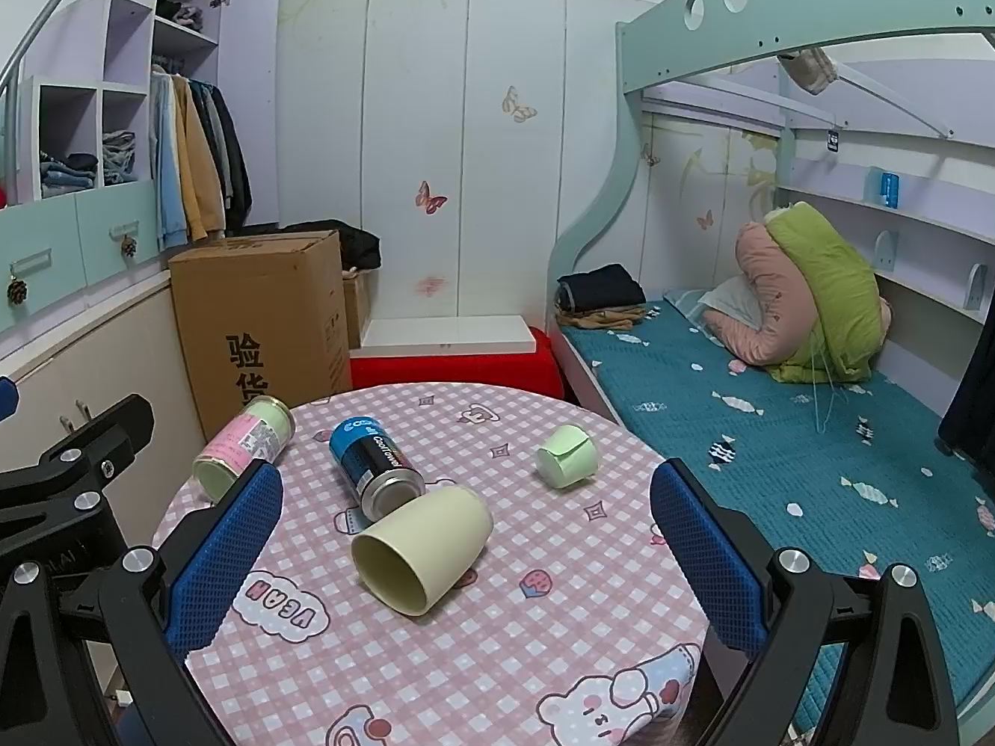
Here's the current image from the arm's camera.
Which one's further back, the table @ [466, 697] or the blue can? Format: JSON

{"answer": "blue can"}

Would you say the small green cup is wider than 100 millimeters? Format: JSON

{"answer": false}

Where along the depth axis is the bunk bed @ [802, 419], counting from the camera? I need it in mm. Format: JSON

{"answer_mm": 1044}

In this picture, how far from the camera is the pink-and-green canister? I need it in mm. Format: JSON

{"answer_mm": 427}

